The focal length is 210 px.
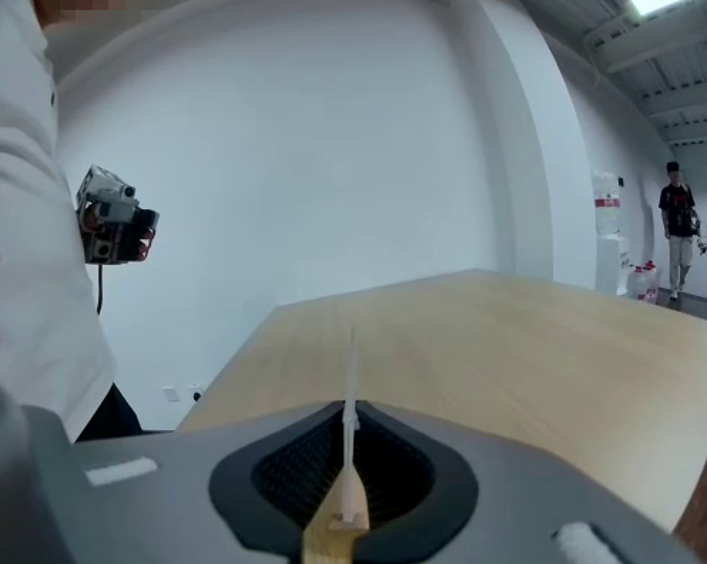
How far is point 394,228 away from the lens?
3.140 feet

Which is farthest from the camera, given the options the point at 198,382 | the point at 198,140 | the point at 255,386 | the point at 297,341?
the point at 198,382

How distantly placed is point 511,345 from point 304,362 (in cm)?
38.1

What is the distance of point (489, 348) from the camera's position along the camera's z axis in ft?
1.068

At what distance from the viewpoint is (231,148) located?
2.688ft

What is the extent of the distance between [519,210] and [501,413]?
46.92 inches

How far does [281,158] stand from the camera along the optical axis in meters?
0.857

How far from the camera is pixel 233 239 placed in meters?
0.875

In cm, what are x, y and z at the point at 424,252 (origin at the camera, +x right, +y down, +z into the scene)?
(33.2, -14.0, 98.9)

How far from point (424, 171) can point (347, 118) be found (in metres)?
0.428

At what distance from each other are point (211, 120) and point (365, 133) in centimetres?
72.9

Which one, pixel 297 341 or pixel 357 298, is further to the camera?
pixel 357 298

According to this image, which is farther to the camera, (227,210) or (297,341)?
(227,210)

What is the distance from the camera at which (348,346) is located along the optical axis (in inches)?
16.96

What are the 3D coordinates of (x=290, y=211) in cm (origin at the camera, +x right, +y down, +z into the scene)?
(-27.1, -30.7, 89.2)

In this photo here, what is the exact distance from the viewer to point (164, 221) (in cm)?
81.6

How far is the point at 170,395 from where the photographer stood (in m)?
0.914

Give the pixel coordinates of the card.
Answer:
(351, 392)
